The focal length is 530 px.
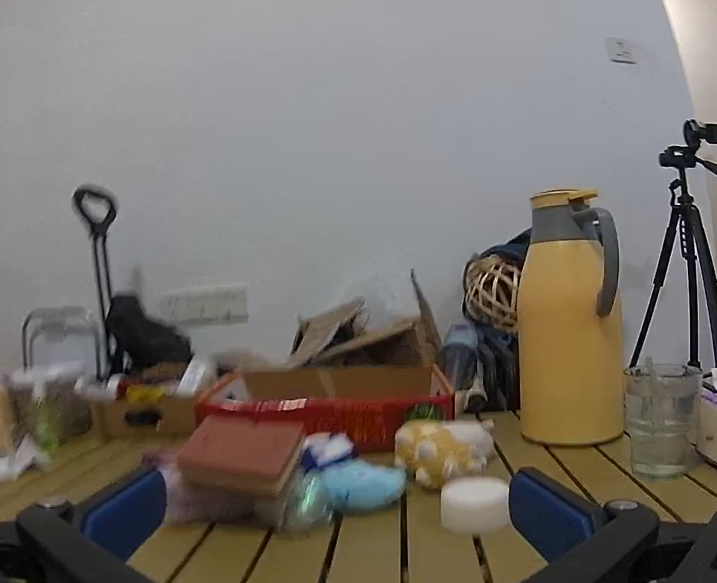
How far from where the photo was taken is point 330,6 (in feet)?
4.599

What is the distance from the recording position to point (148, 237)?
56.34 inches

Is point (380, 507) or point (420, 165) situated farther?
point (420, 165)

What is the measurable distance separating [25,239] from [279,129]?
0.886 m

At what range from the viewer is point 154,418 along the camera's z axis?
2.579ft

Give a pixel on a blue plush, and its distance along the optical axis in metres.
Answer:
(362, 484), 0.451 metres

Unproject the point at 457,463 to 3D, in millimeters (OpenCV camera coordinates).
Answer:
(96, 163, 480)

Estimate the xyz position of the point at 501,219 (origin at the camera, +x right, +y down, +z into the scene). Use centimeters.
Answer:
(38.4, -19.8, 137.5)

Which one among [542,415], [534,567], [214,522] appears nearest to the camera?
[534,567]

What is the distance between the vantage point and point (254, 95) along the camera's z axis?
4.638 ft

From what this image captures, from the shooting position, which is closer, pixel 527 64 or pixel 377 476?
pixel 377 476

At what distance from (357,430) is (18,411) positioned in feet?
1.950

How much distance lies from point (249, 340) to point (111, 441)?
653 millimetres

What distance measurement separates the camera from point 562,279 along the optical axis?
0.594 m

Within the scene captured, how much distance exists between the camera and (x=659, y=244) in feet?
4.415

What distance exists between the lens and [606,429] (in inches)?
22.80

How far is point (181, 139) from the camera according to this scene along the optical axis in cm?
142.4

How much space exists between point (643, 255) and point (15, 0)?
2304 millimetres

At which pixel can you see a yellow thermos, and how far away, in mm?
(570, 325), 586 mm

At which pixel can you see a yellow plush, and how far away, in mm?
(441, 445), 495 mm
